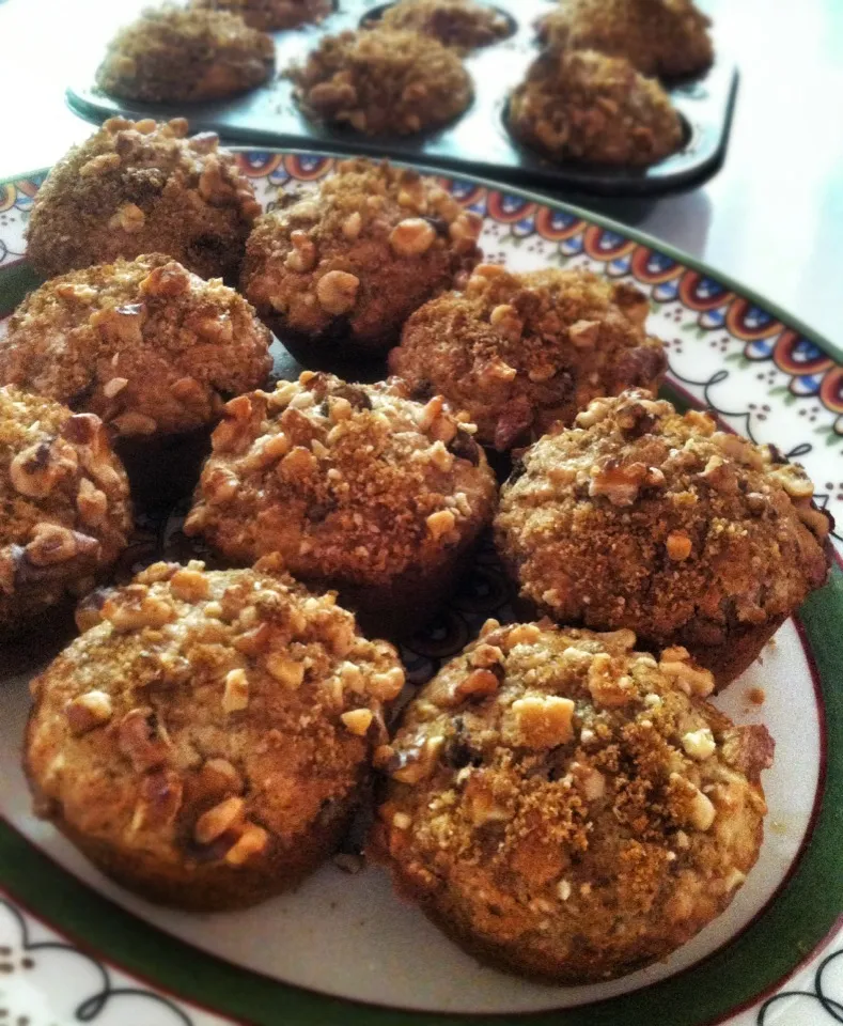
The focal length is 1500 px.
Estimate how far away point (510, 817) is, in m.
0.273
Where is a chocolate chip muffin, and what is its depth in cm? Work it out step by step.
Location: (571, 801)
Edges: (391, 788), (763, 817)
Size in pixels = sqrt((763 - 391)^2 + (817 - 788)^2) = 373 px
Actual size: about 6.9 cm
Depth = focal length * actual size / size in pixels = 1500 * 6.9 / 373 = 27.7 cm
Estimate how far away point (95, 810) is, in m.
0.270
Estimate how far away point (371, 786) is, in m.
0.292
